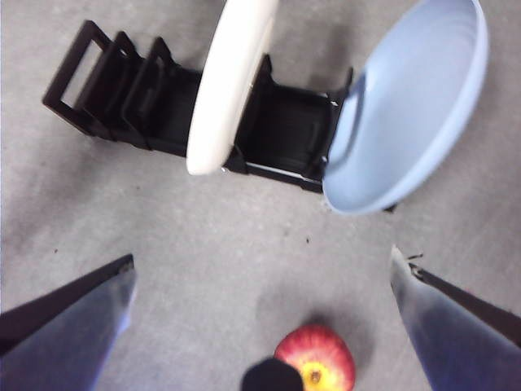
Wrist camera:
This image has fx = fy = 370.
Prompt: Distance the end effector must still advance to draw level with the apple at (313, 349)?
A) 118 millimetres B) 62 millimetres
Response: A

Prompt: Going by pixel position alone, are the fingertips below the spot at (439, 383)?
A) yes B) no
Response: B

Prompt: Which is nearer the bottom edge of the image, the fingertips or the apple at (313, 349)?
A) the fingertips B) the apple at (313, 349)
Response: B

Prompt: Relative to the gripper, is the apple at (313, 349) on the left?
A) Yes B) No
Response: B

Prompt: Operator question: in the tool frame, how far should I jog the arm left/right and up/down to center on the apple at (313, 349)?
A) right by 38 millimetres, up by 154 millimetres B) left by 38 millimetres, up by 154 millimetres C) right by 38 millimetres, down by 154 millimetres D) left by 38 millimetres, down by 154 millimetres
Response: C

